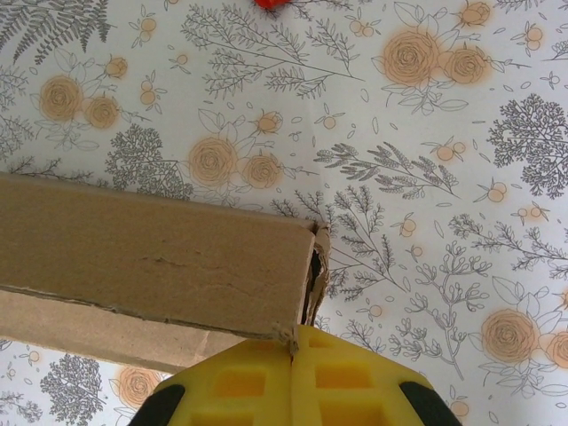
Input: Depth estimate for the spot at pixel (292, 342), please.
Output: Looks like 0.080 metres.
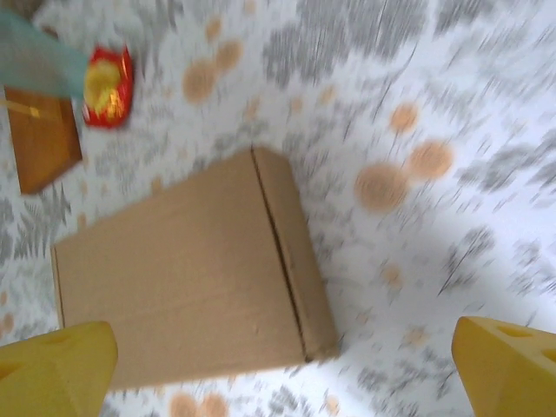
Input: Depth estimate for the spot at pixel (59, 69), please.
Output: Looks like 0.392 metres.
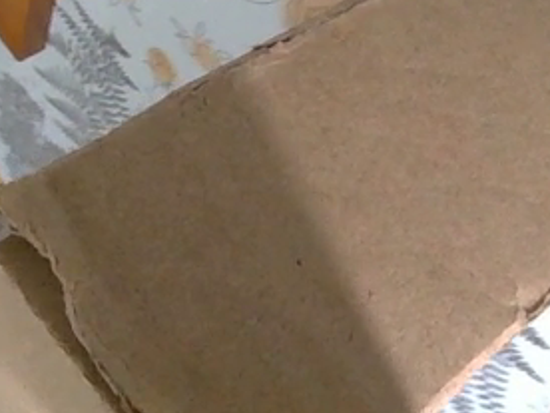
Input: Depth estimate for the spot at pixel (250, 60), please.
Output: Looks like 0.101 metres.
